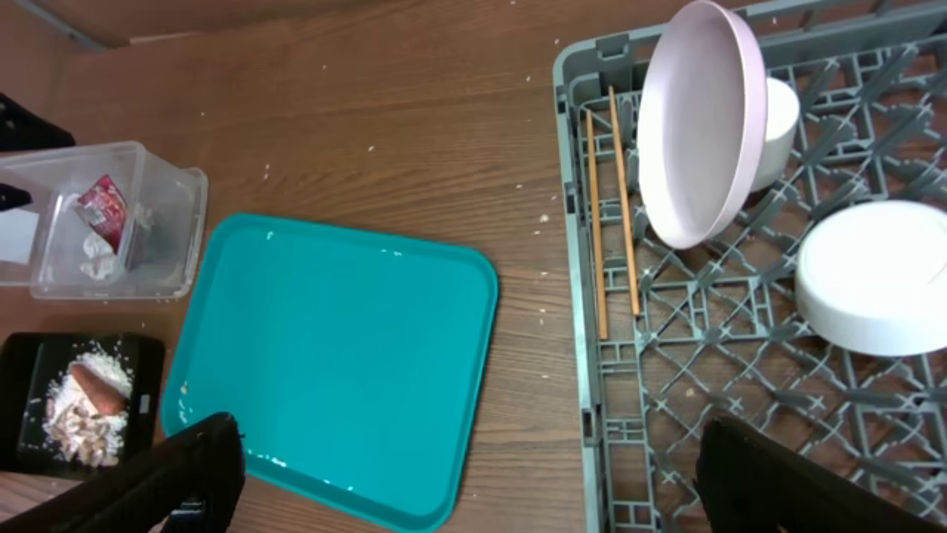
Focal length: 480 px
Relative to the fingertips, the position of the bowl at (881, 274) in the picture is higher.
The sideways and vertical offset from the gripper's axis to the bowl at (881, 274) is 29cm right and 7cm down.
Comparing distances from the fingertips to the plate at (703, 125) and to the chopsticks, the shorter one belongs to the plate.
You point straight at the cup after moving 23cm right and 1cm up.
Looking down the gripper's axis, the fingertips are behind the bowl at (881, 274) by 23cm.
